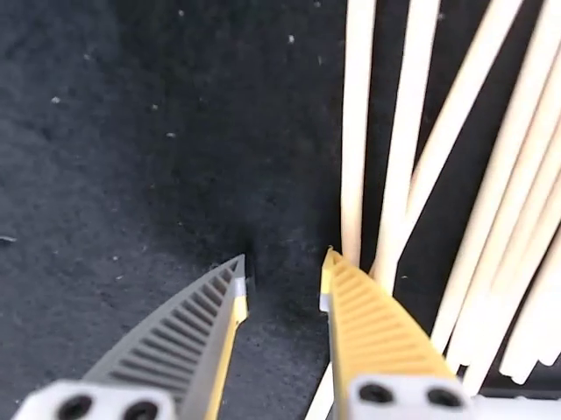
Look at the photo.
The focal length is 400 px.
Estimate how far point (516, 287) lies from the loose chopsticks near (405, 131) in the physical scene. approx. 6.5 cm
depth from camera for the loose chopsticks near (405, 131) approx. 10.2 cm
What's the distance from my viewpoint to point (105, 213)? approx. 11.8 cm
camera to point (323, 122) distance pls approx. 10.6 cm
Compute the norm of the vector from point (434, 146) to point (323, 122). approx. 3.0 cm
What's the z-distance of point (434, 146) from the camera? approx. 10.6 cm
What's farther from the viewpoint: point (391, 100) or point (516, 287)? point (516, 287)
